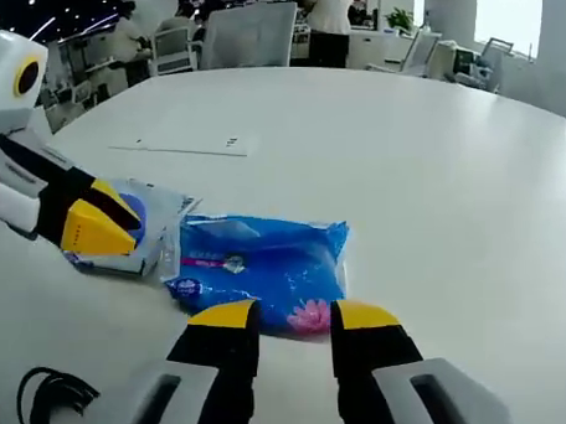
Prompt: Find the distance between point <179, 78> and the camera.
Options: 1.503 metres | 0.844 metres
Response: 0.844 metres

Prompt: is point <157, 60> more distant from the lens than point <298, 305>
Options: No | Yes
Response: Yes

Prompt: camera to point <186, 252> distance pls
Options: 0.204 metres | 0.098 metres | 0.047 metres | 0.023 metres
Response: 0.204 metres

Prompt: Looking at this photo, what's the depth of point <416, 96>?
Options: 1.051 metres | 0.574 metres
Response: 0.574 metres

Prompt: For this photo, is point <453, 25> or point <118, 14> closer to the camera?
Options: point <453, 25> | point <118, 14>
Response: point <453, 25>

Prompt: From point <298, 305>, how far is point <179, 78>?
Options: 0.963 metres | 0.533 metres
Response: 0.963 metres

